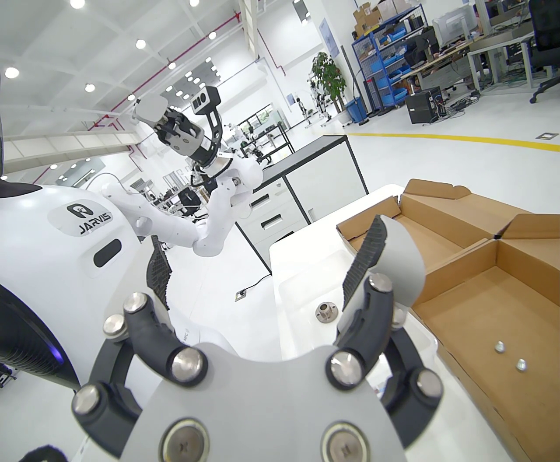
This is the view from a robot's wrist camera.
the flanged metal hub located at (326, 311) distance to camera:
19.6 in.
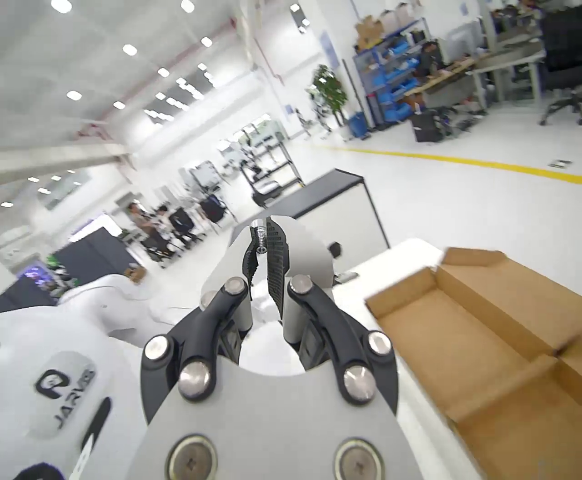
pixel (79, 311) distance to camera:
14.0 in.
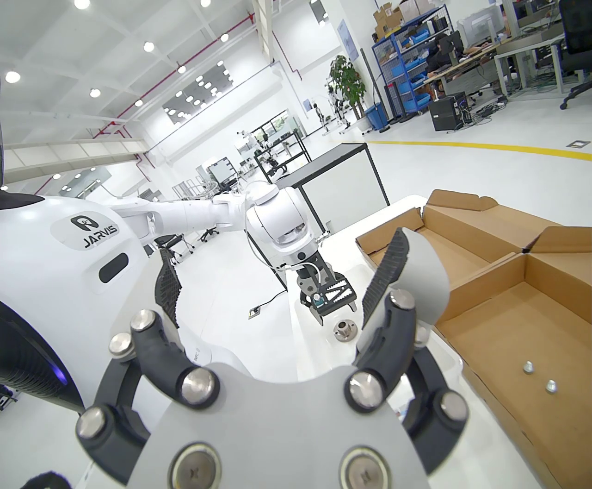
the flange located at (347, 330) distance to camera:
19.5 in.
